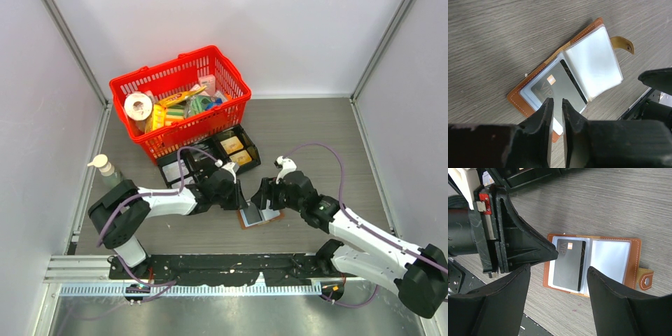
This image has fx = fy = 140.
the grey card marked VIP at (559, 82) sideways distance from gripper (inches; count right as positive):
+0.1
the grey card marked VIP at (559, 82) along-axis distance ahead of gripper (inches):
1.1
